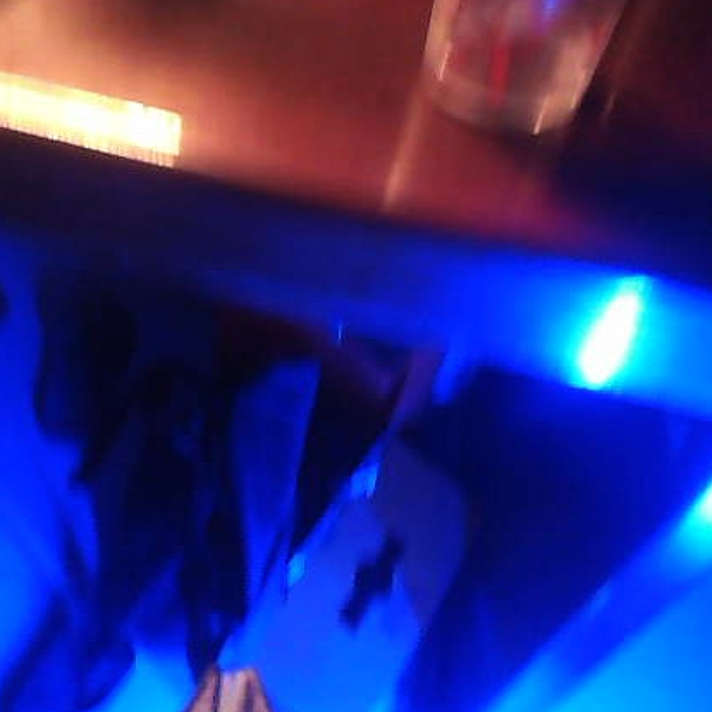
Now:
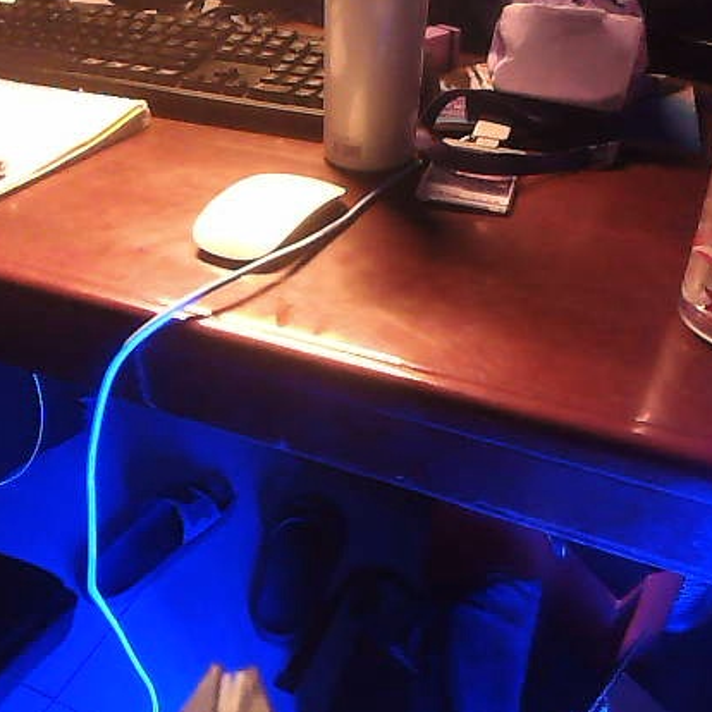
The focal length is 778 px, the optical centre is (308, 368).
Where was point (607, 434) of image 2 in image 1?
[338, 211]
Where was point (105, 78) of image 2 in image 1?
out of view
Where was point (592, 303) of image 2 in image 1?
[335, 65]
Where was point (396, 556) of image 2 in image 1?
[188, 350]
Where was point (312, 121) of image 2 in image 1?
out of view
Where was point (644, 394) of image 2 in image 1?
[378, 166]
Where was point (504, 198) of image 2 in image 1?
out of view
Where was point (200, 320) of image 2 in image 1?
out of view
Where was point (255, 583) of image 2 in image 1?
[40, 390]
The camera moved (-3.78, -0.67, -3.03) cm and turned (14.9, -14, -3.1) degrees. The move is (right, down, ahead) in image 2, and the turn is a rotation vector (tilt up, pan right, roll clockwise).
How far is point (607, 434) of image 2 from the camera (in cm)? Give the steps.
Same point in image 1: (338, 211)
Lens distortion: small
Without the rotation = (338, 211) rotated by (-14.9, 14, 3.1) degrees = (536, 421)
Disparity in x = 536 − 607 = -71 px
Pixels from centre = 536 − 308 = 228 px
Depth = (focal length × move right − pixels from centre × move ahead) ÷ disparity = (778 × (-3.78) − 228 × (-3.03)) ÷ (-71) = (-2940.84 − (-690.84)) ÷ (-71) = -2250 ÷ (-71) = 31.7 cm
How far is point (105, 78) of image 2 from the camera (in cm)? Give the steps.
Same point in image 1: out of view, so can't triangulate
Depth ≈ 65.4 cm
